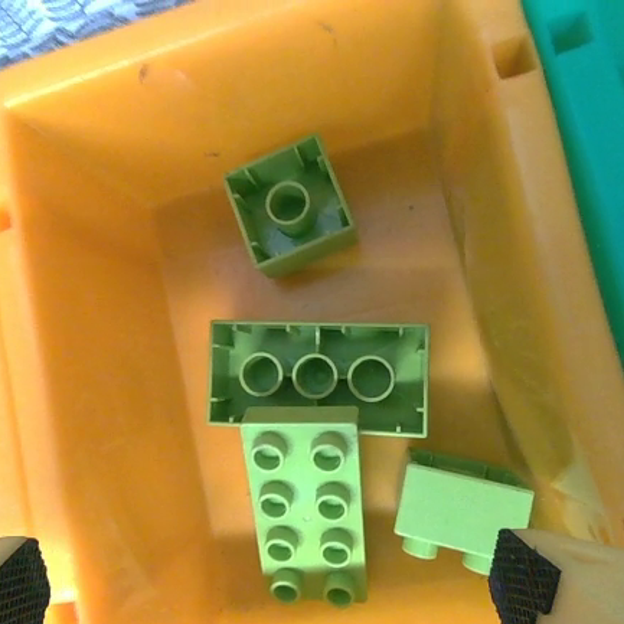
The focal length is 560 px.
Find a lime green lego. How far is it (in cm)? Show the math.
Location: (301, 450)
Edge pixels: (253, 509), (360, 504)
Span in pixels = √((360 - 253)² + (509 - 504)²) = 107 px
Physical span ≈ 2.9 cm
Depth = focal length · physical span / span in pixels = 560 · 2.9 / 107 = 15.2 cm
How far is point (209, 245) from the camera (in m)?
0.195
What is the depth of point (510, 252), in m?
0.118
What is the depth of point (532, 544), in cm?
8.2
